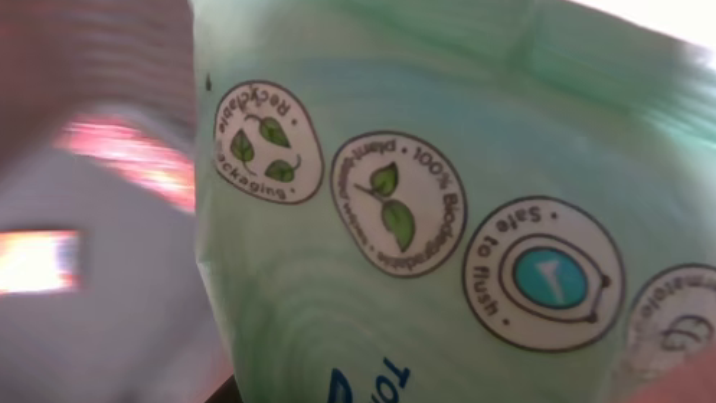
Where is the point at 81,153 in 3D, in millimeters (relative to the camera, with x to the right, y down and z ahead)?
(-280, -49, 468)

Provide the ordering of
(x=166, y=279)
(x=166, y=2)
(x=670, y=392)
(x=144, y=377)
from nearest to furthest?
1. (x=166, y=2)
2. (x=144, y=377)
3. (x=166, y=279)
4. (x=670, y=392)

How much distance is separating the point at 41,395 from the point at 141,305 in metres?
0.108

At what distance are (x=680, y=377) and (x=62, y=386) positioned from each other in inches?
30.18

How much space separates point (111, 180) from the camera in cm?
47.6

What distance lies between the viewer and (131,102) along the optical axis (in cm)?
49.3

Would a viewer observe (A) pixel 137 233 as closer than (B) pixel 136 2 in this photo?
No

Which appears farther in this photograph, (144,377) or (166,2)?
(144,377)

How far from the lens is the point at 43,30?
374 mm

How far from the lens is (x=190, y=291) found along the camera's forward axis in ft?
1.518

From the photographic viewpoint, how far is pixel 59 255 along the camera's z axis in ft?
1.439

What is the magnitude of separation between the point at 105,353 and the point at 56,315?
0.187ft

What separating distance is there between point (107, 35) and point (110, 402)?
0.331 m

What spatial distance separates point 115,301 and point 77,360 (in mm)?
60

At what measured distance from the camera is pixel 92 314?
1.414 ft

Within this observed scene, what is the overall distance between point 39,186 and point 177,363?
0.219 meters

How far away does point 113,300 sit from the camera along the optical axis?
44.0 centimetres

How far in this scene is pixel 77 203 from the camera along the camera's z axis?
45.9cm

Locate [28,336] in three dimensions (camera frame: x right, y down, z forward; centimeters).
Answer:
(-29.7, 12.1, 41.0)

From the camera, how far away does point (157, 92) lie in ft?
1.601

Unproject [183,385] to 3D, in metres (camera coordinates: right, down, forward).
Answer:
(-0.162, 0.171, 0.428)

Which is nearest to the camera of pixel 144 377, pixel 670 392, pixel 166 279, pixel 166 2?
pixel 166 2
